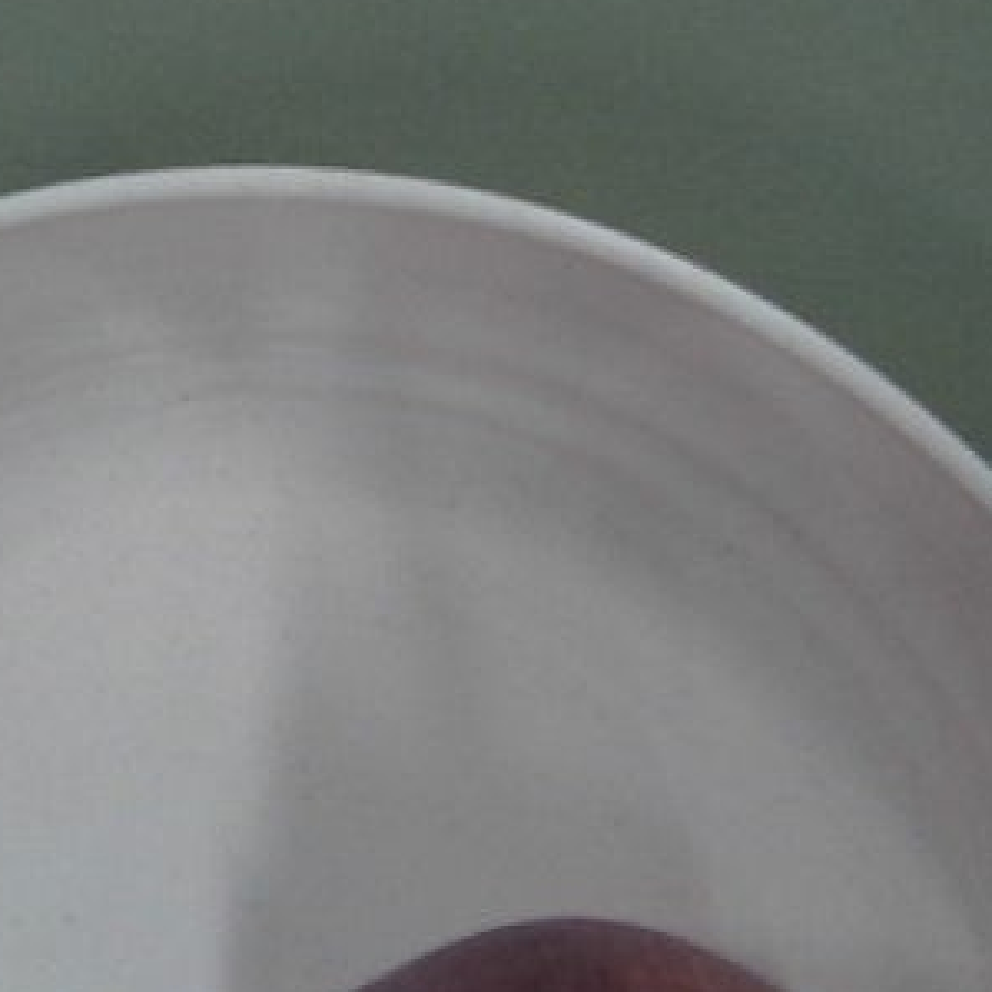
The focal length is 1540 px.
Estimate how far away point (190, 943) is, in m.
0.167
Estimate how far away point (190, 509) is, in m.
0.170
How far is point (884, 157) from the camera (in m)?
0.178
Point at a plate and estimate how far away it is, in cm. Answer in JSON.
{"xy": [144, 605], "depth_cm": 17.0}
